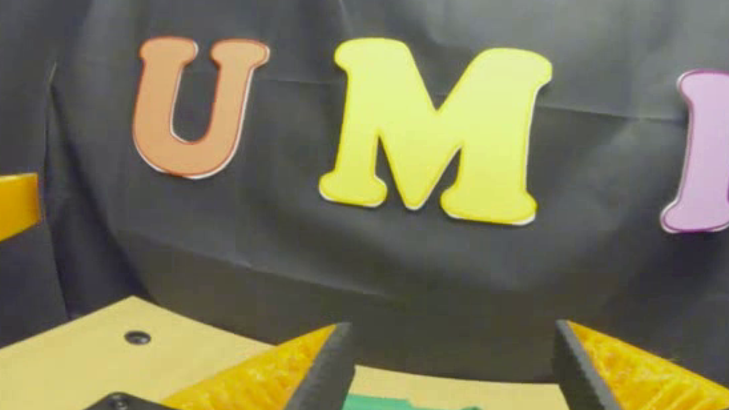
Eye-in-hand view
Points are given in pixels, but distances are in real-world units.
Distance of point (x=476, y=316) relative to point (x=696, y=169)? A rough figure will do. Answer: 46 centimetres
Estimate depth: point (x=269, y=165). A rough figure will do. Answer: 72 centimetres
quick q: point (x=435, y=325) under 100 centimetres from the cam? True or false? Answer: true
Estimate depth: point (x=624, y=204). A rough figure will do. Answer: 58 centimetres
